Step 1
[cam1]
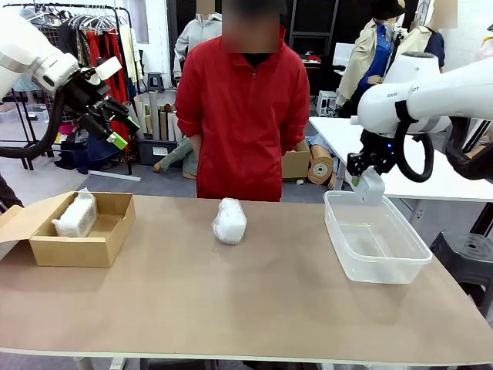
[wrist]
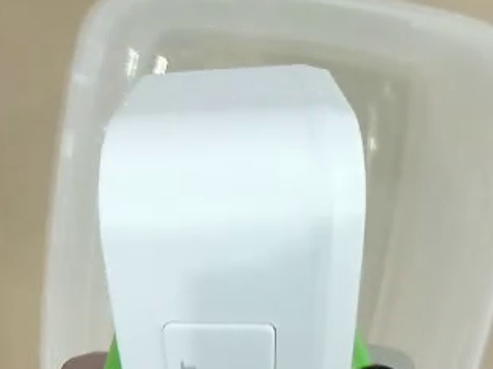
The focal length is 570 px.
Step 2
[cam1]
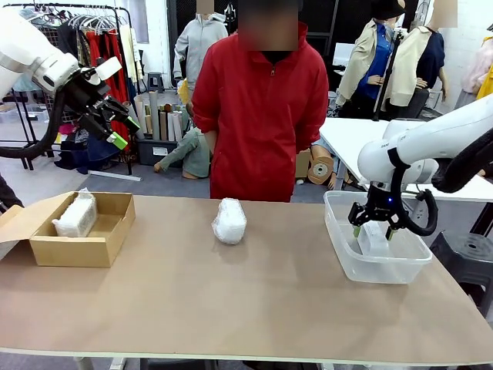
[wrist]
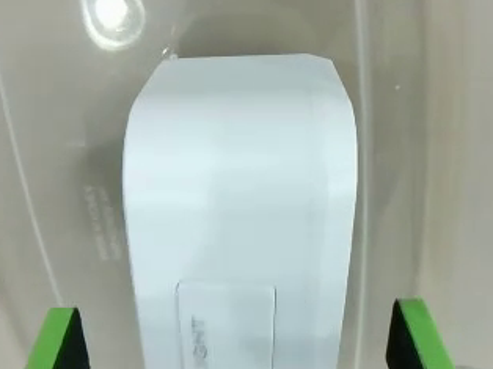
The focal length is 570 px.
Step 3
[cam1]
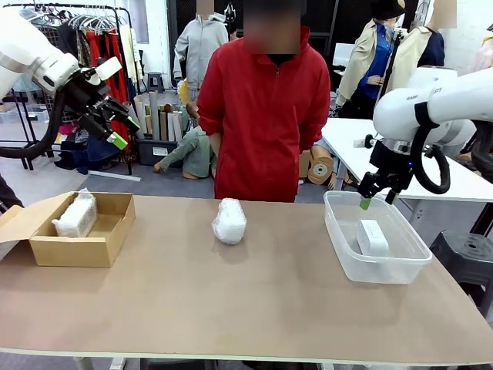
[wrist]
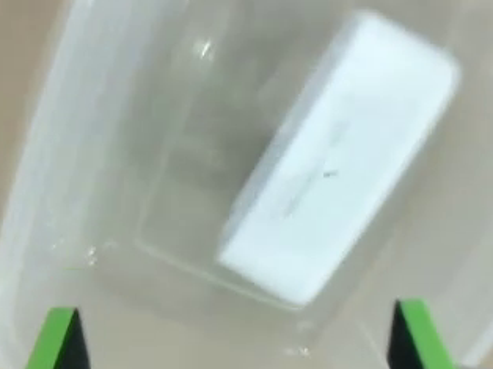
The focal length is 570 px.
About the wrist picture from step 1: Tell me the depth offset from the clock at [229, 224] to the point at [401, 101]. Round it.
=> 25 cm
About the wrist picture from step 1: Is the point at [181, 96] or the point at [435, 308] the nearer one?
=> The point at [181, 96]
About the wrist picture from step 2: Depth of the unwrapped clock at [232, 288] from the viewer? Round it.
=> 12 cm
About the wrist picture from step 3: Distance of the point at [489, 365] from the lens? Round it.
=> 36 cm
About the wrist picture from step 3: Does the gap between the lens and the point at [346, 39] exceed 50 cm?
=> No
